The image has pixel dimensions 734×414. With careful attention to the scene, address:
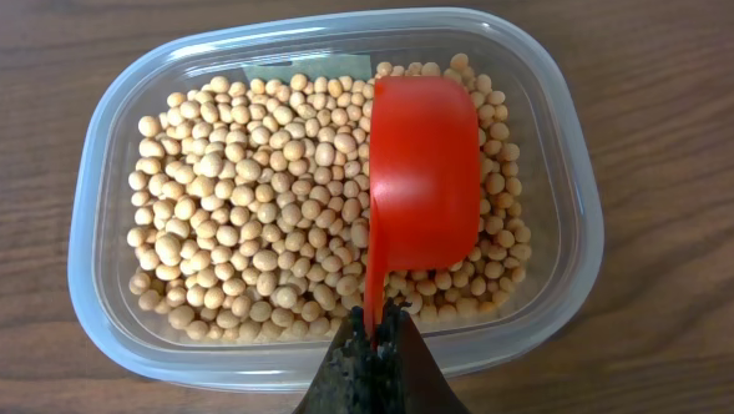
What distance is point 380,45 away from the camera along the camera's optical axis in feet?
0.49

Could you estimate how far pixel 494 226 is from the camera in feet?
0.47

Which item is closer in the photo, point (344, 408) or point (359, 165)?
point (344, 408)

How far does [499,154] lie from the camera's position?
0.15 m

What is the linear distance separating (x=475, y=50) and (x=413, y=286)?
8.7 cm

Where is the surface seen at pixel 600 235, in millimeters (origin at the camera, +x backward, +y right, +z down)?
(-115, 67, 8)

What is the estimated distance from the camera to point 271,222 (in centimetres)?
13.8

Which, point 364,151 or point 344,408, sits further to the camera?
point 364,151

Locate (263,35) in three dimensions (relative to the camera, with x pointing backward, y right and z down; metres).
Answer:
(-0.144, -0.037, -0.062)

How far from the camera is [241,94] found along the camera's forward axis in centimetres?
15.0

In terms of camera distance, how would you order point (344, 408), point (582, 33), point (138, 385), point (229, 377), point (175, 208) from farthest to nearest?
point (582, 33) → point (138, 385) → point (175, 208) → point (229, 377) → point (344, 408)

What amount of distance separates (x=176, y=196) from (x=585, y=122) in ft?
0.64

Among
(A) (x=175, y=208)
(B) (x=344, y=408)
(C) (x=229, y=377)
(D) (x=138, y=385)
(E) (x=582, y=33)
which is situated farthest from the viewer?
(E) (x=582, y=33)

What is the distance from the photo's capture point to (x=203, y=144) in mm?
139

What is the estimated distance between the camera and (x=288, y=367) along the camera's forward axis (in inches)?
4.33

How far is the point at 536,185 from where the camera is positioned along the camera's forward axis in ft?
0.46

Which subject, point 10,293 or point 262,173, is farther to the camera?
point 10,293

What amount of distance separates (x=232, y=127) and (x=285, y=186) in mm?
30

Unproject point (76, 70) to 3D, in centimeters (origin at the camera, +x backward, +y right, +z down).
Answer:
(-23.3, -16.9, -8.0)

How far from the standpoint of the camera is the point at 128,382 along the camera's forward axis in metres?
0.18

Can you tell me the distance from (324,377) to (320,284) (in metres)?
0.06

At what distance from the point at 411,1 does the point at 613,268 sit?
0.18m

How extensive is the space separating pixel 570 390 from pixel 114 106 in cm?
20.8
